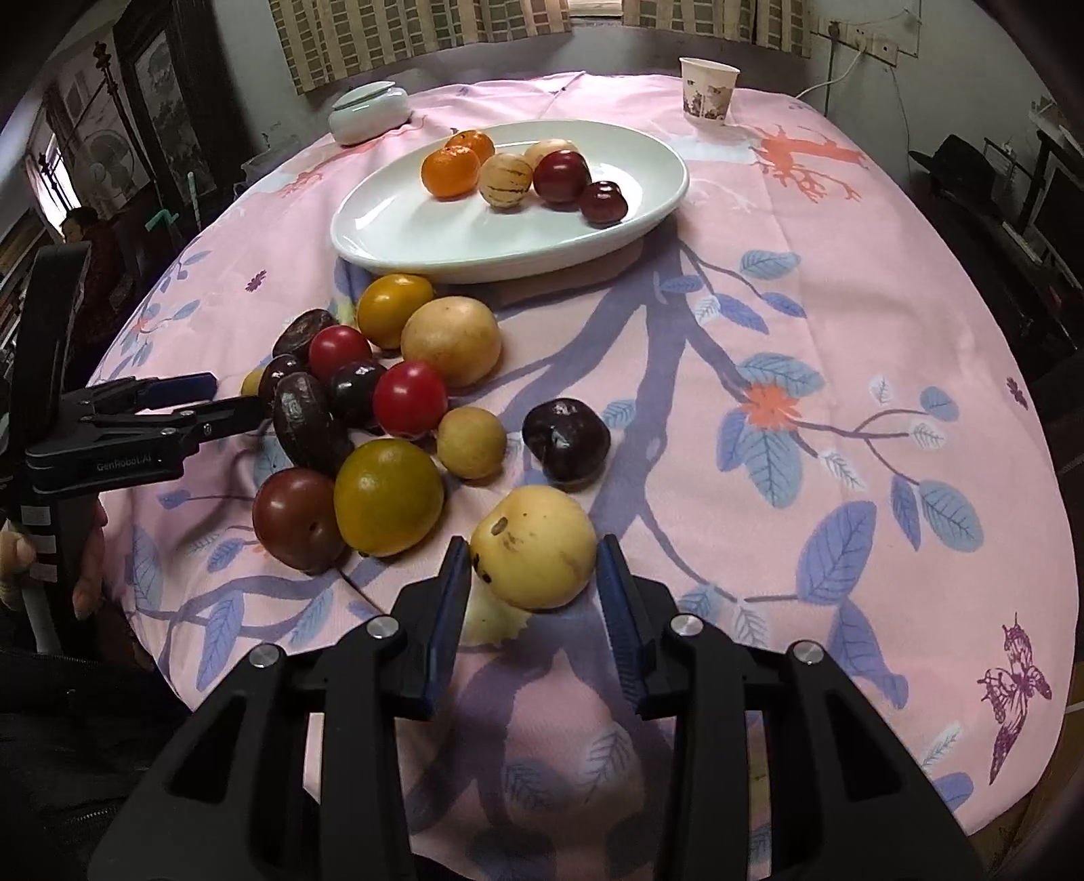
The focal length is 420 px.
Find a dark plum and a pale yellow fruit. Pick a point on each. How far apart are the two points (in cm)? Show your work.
Dark plum: at (566, 441), depth: about 14.3 cm
Pale yellow fruit: at (536, 546), depth: about 10.9 cm
Difference across the image: about 3.0 cm
Depth difference = 14.3 - 10.9 = 3.4 cm
Straight-line distance = sqrt(difference across the image^2 + depth difference^2) = sqrt(3.0^2 + 3.4^2) = 4.5 cm
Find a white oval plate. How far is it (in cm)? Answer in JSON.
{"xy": [407, 231], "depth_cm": 26.5}
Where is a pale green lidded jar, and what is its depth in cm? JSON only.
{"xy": [370, 112], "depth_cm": 44.6}
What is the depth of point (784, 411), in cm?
15.5
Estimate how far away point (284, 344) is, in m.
0.199
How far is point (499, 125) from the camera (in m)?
0.310
